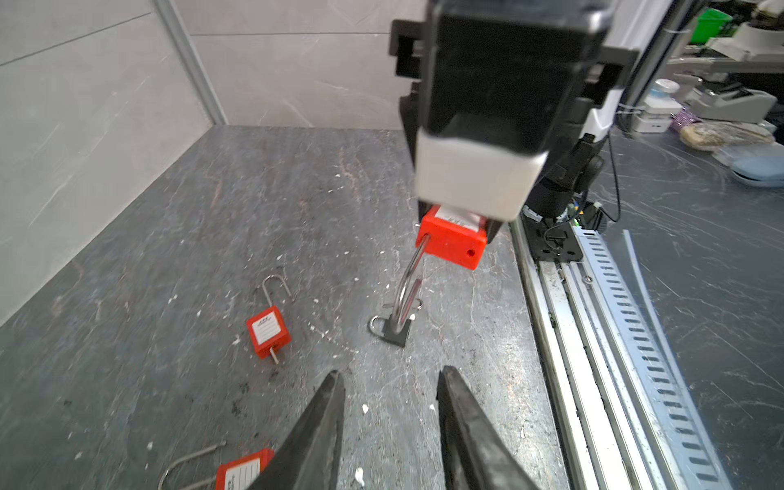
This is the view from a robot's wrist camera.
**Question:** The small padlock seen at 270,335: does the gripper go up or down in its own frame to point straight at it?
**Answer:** Down

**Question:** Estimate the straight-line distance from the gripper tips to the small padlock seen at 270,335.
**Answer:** About 28.3 centimeters

